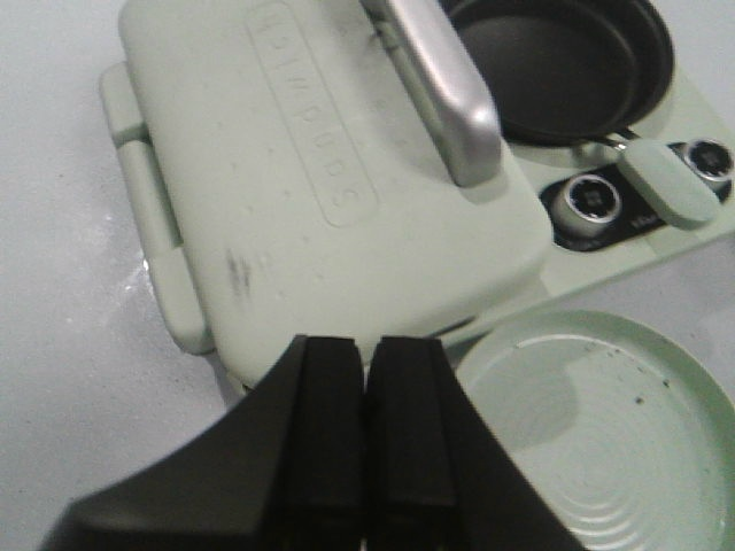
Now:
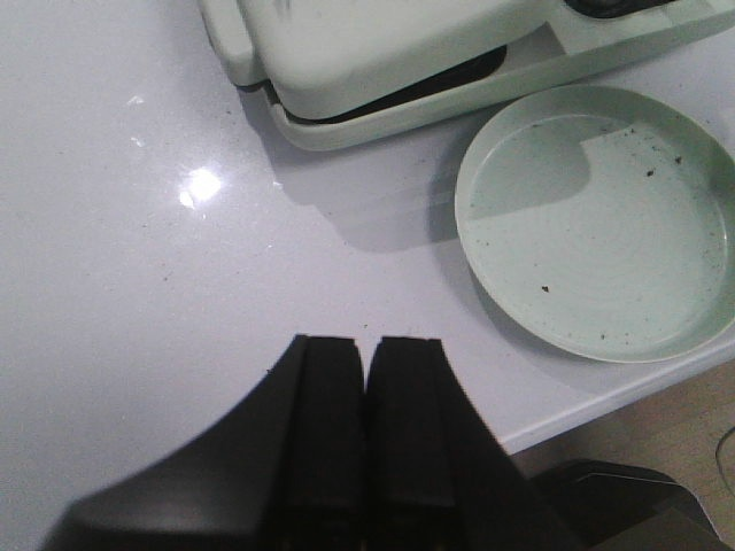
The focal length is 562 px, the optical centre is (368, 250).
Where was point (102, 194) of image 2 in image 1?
[24, 457]
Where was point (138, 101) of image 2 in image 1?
[70, 331]
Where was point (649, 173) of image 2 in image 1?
[638, 401]
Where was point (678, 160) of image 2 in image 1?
[666, 383]
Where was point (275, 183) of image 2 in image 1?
hidden
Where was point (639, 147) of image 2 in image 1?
[624, 369]
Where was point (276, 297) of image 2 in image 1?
out of view
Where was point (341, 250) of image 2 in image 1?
hidden
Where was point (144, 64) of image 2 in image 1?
[78, 283]
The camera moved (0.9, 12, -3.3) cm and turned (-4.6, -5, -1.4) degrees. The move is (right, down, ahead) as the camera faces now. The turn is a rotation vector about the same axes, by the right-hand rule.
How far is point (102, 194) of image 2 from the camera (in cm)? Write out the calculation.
In image 1: (24, 457)
Lens distortion: small
Corrected for the turn = (24, 457) rotated by (4.6, 5, 1.4) degrees = (91, 392)
Shift in y = 392 - 194 = 198 px
Pixels from centre = 392 - 250 = 142 px
Depth = (focal length * move down - pixels from centre * move ahead) / shift = (562 * 12 - 142 * (-3.3)) / 198 = (6744 - (-468.6)) / 198 = 7212.6 / 198 = 36.4 cm
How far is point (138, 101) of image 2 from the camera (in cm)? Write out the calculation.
In image 1: (70, 331)
Lens distortion: small
Corrected for the turn = (70, 331) rotated by (4.6, 5, 1.4) degrees = (131, 277)
Shift in y = 277 - 101 = 176 px
Pixels from centre = 277 - 250 = 27 px
Depth = (focal length * move down - pixels from centre * move ahead) / shift = (562 * 12 - 27 * (-3.3)) / 176 = (6744 - (-89.1)) / 176 = 6833.1 / 176 = 38.8 cm
